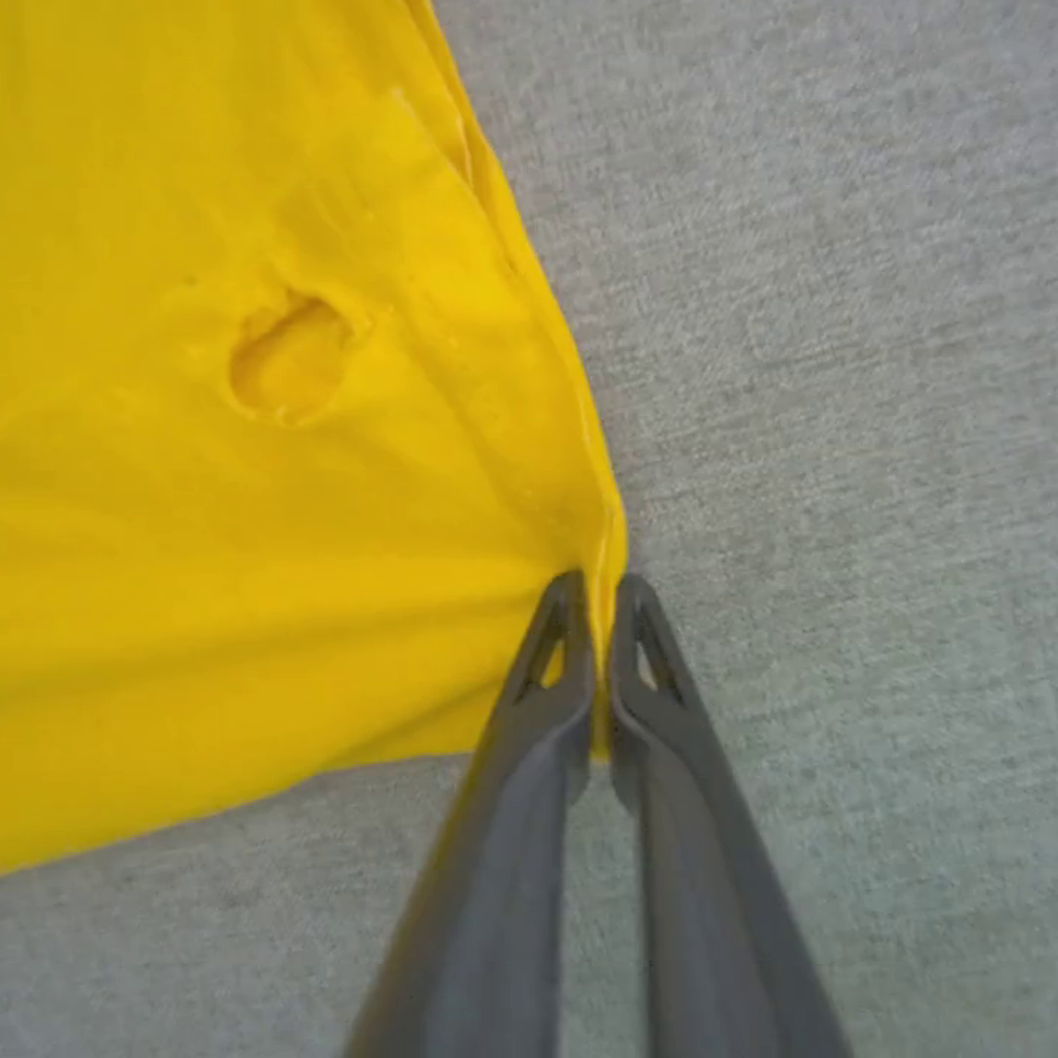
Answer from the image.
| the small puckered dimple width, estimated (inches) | 0.6 |
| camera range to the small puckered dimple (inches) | 4.1 |
